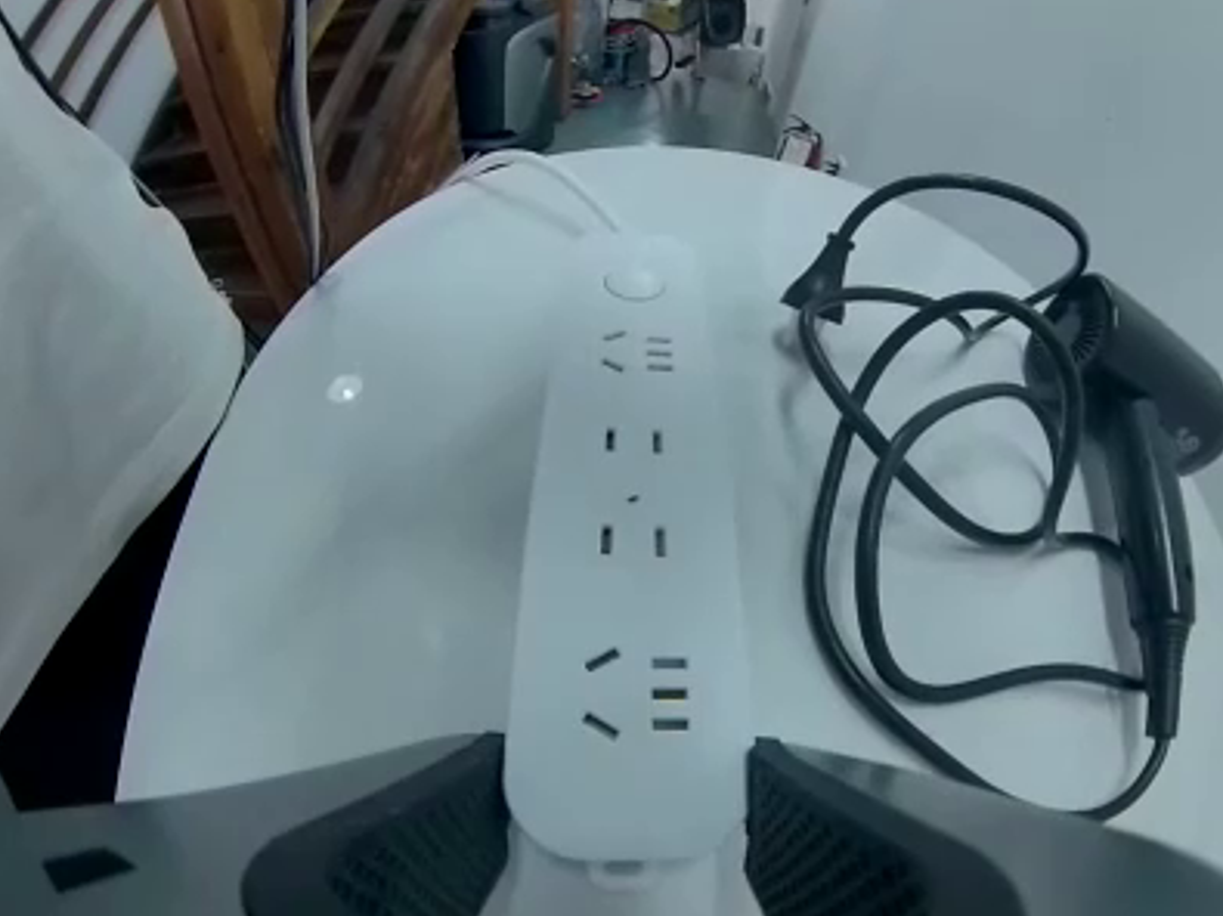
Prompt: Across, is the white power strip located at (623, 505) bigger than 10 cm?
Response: No.

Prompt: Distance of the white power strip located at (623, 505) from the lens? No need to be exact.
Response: About 4 in from the camera.

